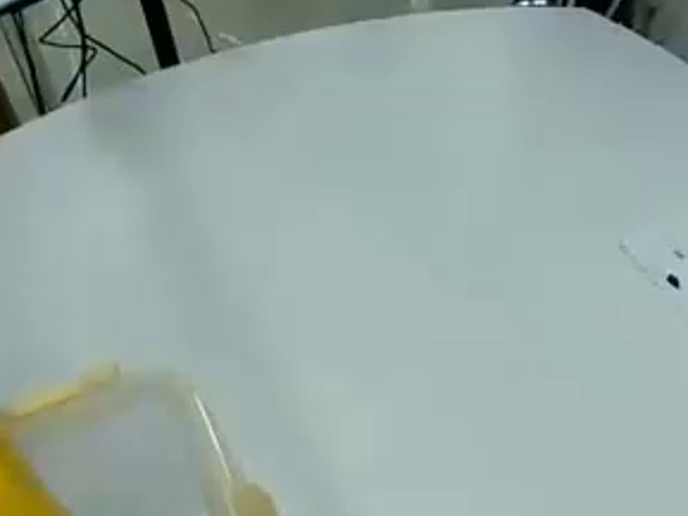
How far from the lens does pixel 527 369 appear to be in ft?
0.797

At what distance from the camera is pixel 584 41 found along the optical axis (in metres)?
0.662

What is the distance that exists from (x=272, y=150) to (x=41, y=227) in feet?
0.605

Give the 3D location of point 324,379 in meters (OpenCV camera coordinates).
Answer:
(-0.008, 0.057, 0.234)

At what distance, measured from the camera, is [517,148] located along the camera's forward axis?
397 mm

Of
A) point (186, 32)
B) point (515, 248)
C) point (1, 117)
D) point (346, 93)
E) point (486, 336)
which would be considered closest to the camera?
point (486, 336)

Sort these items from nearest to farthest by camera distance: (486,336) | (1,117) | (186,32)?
1. (486,336)
2. (1,117)
3. (186,32)

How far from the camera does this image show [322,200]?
335mm

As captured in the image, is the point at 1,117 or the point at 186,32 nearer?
the point at 1,117

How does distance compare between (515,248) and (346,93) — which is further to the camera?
(346,93)

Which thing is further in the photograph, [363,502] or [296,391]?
[296,391]

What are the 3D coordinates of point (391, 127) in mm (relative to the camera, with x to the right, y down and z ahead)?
(43, -109, 411)

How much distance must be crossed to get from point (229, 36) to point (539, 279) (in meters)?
2.589

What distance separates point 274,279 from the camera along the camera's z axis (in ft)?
0.924

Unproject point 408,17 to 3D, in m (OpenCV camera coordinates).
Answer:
(0.110, -0.342, 0.661)

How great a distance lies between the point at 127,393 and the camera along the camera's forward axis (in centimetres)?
22.3

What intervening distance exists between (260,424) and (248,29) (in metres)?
2.746

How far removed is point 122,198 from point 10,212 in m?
0.102

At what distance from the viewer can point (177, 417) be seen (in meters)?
0.216

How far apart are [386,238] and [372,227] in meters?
0.013

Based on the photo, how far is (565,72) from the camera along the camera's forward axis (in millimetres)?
546

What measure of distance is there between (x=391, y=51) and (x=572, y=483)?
48.7cm

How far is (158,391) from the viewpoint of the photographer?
225 mm
